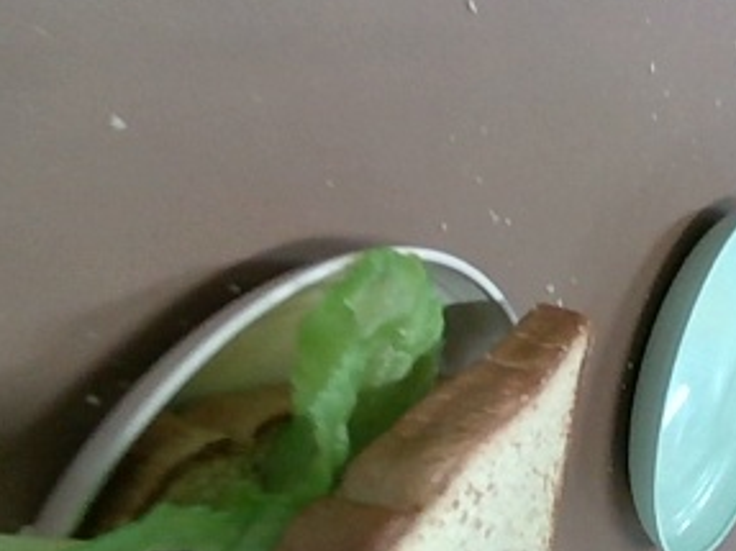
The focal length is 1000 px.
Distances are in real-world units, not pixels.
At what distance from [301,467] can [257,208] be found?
0.230 feet

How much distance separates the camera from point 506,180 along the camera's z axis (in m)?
0.349

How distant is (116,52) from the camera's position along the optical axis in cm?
22.4

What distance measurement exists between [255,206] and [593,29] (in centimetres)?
17.3

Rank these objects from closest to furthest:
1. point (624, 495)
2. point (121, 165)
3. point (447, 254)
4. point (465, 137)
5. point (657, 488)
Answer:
point (121, 165)
point (447, 254)
point (465, 137)
point (657, 488)
point (624, 495)

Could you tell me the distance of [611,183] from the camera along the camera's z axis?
0.410 m

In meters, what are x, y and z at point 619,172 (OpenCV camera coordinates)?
(0.107, -0.044, 0.412)

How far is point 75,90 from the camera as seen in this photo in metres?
0.219

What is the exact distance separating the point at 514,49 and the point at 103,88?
155 millimetres

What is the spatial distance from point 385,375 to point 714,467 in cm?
37.5

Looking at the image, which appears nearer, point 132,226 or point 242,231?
point 132,226

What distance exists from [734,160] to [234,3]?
0.354m

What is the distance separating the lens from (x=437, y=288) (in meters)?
0.304

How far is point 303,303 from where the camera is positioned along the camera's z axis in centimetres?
25.3

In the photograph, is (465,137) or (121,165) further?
(465,137)

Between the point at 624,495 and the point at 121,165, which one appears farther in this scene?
the point at 624,495

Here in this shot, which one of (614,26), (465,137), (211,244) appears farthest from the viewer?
(614,26)

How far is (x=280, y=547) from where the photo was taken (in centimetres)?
21.0

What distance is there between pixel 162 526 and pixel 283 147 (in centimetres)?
10.2

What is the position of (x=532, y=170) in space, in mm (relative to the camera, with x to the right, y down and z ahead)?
(60, -39, 359)

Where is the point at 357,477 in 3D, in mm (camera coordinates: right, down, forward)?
(-1, 43, 222)

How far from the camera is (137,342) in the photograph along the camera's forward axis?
24.9cm

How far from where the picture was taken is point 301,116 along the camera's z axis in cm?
26.9
